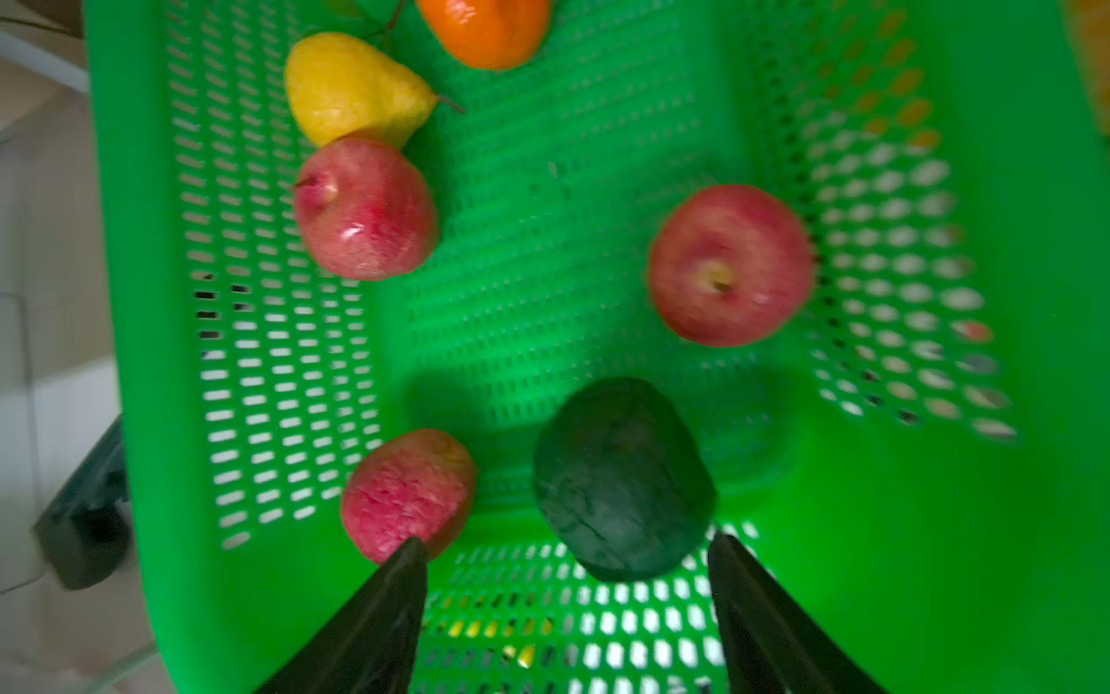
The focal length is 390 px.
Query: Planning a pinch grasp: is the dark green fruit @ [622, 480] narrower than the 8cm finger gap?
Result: Yes.
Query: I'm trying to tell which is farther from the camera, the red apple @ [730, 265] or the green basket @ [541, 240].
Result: green basket
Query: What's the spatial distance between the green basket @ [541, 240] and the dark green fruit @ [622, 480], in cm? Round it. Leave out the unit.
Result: 12
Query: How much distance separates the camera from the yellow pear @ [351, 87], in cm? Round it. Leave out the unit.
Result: 18
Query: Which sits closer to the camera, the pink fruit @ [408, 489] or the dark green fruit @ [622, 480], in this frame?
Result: dark green fruit
